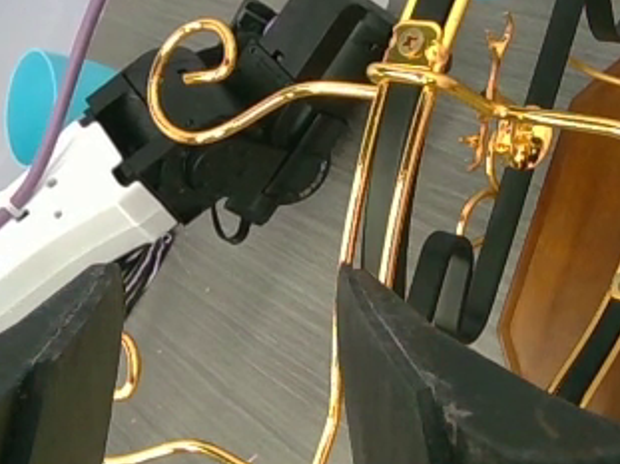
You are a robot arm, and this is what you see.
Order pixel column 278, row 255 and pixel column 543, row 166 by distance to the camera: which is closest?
pixel column 543, row 166
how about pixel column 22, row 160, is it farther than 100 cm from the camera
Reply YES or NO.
NO
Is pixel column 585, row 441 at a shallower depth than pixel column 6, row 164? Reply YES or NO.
YES
